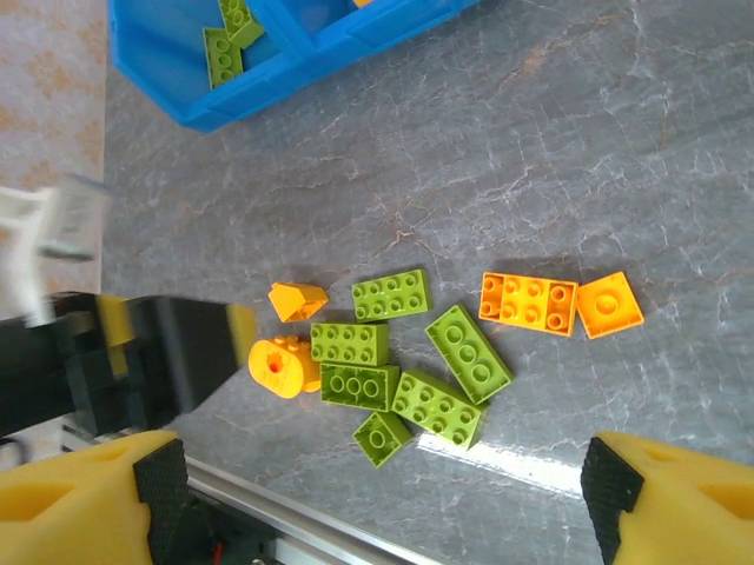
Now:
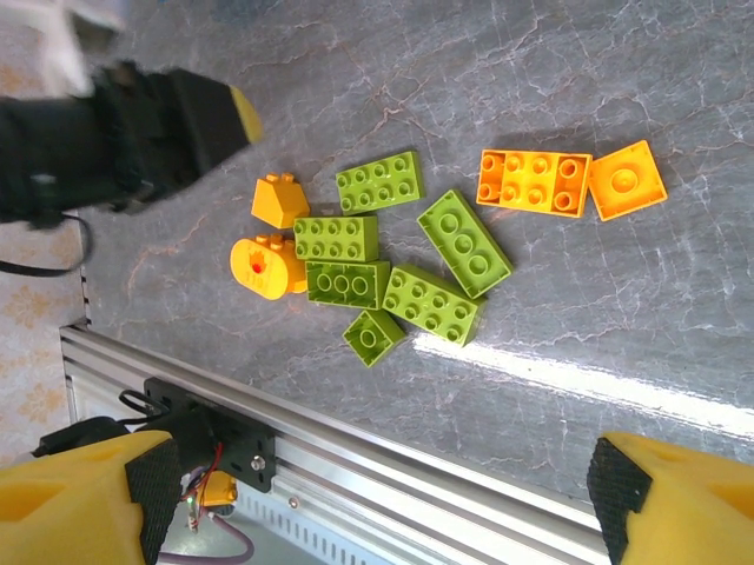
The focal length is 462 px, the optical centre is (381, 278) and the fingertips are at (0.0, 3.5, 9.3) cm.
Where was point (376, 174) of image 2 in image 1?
[389, 288]
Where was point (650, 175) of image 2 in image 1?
[628, 301]
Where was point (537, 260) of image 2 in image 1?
[534, 370]
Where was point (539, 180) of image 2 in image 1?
[534, 302]
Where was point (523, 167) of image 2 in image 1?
[519, 290]
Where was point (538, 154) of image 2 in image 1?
[532, 280]
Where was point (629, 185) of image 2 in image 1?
[611, 308]
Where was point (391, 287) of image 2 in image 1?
[401, 391]
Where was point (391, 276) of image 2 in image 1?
[401, 380]
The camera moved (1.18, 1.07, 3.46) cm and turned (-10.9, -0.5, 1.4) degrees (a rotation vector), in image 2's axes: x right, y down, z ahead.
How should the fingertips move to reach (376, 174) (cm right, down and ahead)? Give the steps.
Same point in image 1: (389, 288)
Lens distortion: small
Corrected for the turn = (389, 288) rotated by (10.9, 0.5, -1.4) degrees = (392, 199)
Disparity in y = 199 − 174 = 25 px
Pixels from centre = 199 − 278 = -79 px
Depth = (focal length × move down − pixels from centre × move ahead) ÷ disparity = (462 × 1.07 − (-79) × 3.46) ÷ 25 = (494.34 − (-273.34)) ÷ 25 = 767.68 ÷ 25 = 30.7 cm
Right of the camera = (x − centre x) × depth ÷ focal length = (376 − 381) × 30.7 ÷ 462 = -0.3 cm
Down from the camera = (y − centre y) × depth ÷ focal length = (174 − 278) × 30.7 ÷ 462 = -6.9 cm
Offset = (right, down, depth) − fingertips = (-0.3, -6.9, 30.7) − (0.0, 3.5, 9.3) = (-0.3, -10.4, 21.4) cm
Between the fingers? no
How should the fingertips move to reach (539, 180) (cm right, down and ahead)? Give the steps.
Same point in image 1: (534, 302)
Lens distortion: small
Corrected for the turn = (534, 302) rotated by (10.9, 0.5, -1.4) degrees = (539, 210)
Disparity in y = 210 − 180 = 30 px
Pixels from centre = 210 − 278 = -68 px
Depth = (focal length × move down − pixels from centre × move ahead) ÷ disparity = (462 × 1.07 − (-68) × 3.46) ÷ 30 = (494.34 − (-235.28)) ÷ 30 = 729.62 ÷ 30 = 24.3 cm
Right of the camera = (x − centre x) × depth ÷ focal length = (539 − 381) × 24.3 ÷ 462 = 8.3 cm
Down from the camera = (y − centre y) × depth ÷ focal length = (180 − 278) × 24.3 ÷ 462 = -5.2 cm
Offset = (right, down, depth) − fingertips = (8.3, -5.2, 24.3) − (0.0, 3.5, 9.3) = (8.3, -8.7, 15.0) cm
Between the fingers? no
